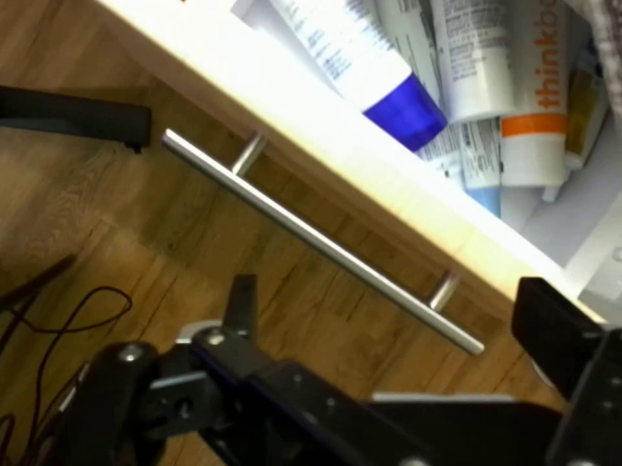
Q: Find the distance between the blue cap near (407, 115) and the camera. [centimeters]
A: 26.1 cm
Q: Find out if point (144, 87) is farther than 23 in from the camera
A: Yes
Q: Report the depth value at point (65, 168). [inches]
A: 35.2 in
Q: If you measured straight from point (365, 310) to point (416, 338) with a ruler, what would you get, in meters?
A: 0.140 m
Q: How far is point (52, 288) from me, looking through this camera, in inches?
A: 35.9 in
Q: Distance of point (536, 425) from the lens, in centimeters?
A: 9.1 cm
